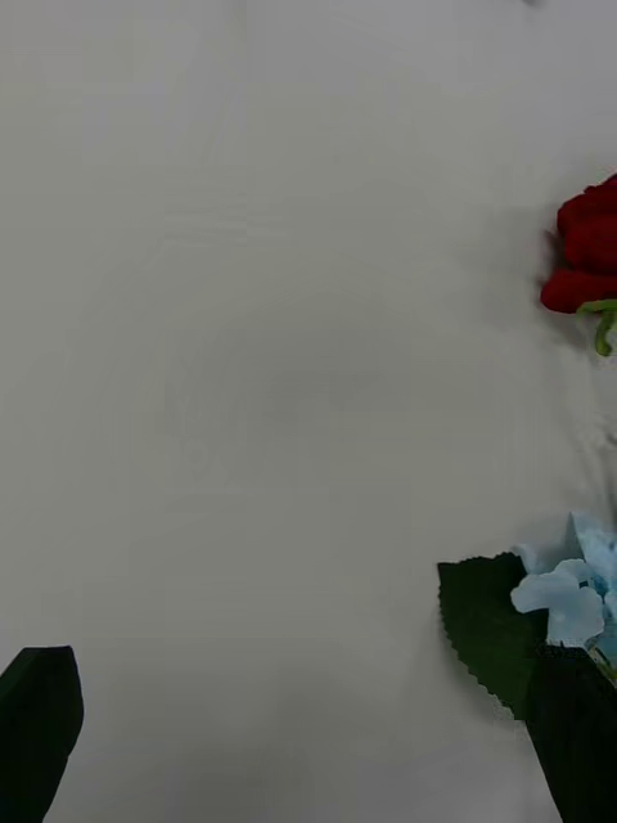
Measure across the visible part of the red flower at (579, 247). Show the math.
Real size ≈ 5.8 cm
Endpoints: (579, 196), (579, 306)
Apparent size = 306 - 196 = 110 px
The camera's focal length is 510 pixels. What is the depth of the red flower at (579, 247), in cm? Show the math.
Distance from the camera = focal length · real size / apparent size = 510 · 5.8 / 110 = 26.9 cm
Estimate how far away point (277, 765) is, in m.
0.24
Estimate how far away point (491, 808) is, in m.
0.28
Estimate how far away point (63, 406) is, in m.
0.21
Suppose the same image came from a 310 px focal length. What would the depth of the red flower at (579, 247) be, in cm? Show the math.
Distance from the camera = focal length · real size / apparent size = 310 · 5.8 / 110 = 16.3 cm
